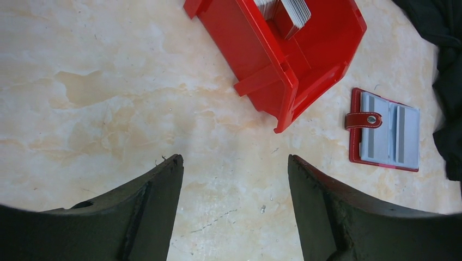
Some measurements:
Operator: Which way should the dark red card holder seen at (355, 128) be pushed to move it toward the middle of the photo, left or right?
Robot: left
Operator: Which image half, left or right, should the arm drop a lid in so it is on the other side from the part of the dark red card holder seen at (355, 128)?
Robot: left
